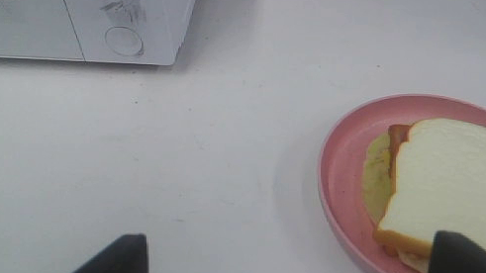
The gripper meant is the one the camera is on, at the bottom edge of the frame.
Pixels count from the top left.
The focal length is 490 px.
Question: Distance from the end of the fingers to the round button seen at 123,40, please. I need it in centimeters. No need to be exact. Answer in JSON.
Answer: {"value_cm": 43}

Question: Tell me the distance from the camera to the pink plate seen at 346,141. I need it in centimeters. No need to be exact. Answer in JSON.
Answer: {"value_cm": 46}

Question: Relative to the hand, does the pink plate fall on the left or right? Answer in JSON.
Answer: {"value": "right"}

